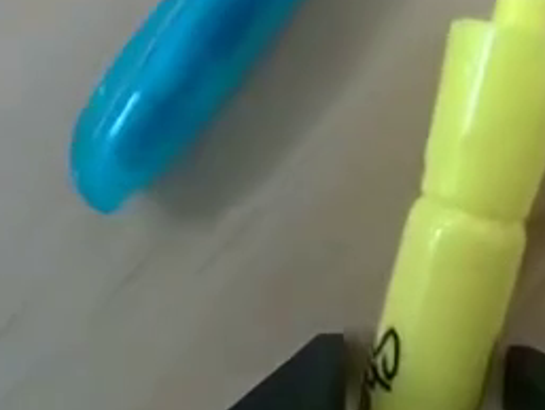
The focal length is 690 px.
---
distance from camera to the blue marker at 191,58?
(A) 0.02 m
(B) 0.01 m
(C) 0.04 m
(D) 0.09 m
D

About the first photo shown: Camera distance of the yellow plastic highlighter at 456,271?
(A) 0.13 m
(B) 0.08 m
B

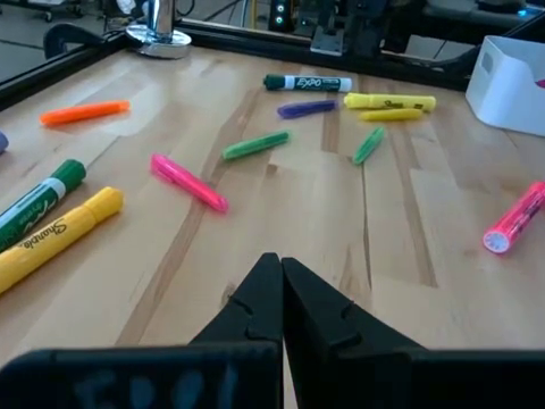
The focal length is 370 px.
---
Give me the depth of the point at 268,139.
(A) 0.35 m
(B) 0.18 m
A

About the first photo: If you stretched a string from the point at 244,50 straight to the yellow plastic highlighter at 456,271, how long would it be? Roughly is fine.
0.04 m.

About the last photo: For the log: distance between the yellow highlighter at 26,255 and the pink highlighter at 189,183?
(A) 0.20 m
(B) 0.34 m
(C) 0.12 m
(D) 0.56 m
C

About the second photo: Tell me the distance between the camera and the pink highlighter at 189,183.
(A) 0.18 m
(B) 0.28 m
B

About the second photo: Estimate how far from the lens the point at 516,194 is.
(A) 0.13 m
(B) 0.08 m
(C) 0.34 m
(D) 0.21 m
C

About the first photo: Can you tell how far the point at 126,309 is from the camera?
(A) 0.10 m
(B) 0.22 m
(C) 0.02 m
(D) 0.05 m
A

